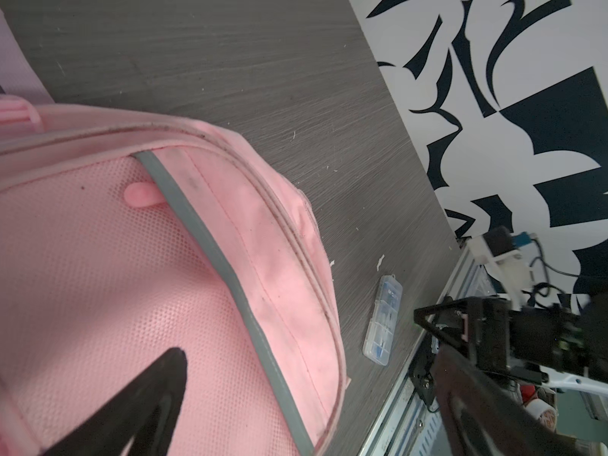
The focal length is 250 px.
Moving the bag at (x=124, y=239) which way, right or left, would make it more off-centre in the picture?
left
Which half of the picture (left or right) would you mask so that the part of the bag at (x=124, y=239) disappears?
left
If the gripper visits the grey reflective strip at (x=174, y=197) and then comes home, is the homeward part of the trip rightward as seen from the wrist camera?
yes
